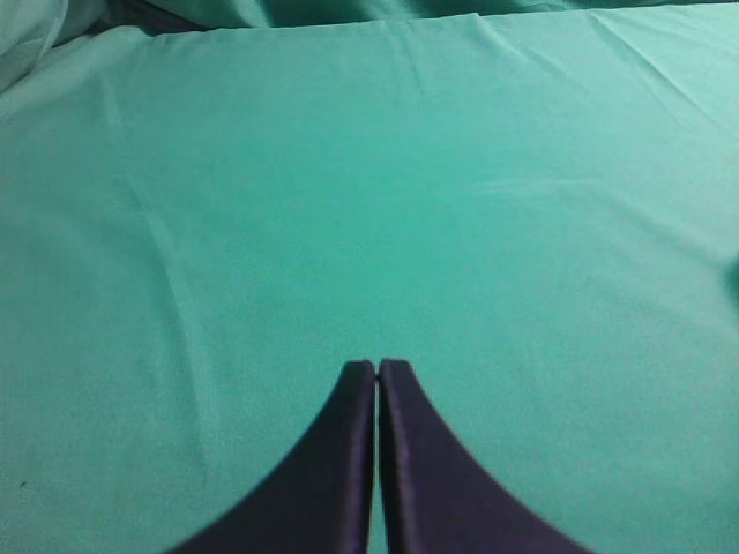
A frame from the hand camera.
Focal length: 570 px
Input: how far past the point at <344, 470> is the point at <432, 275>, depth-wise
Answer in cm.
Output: 25.4
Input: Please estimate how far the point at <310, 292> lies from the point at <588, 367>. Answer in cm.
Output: 15.3
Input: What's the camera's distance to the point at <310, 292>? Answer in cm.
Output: 32.5
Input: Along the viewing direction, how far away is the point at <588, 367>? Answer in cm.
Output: 28.3
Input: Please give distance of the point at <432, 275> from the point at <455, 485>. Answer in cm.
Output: 26.0
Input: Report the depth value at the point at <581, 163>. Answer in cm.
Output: 41.0
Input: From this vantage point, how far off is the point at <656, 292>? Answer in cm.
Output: 31.8
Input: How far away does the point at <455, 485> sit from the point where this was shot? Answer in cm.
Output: 7.3
